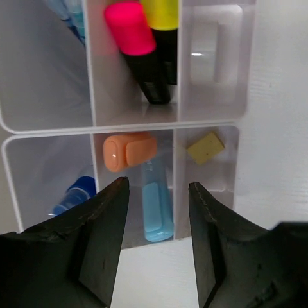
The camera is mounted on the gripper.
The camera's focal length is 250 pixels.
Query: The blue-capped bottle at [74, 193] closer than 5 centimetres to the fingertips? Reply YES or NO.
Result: NO
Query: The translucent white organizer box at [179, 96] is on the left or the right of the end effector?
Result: Right
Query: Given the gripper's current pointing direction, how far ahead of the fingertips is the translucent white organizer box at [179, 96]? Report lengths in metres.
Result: Around 0.053 metres
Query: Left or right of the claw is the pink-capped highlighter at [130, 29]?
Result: Left
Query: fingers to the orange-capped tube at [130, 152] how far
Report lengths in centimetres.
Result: Around 3.6 centimetres
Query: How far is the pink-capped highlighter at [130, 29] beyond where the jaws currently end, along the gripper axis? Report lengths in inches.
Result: Around 3.4 inches
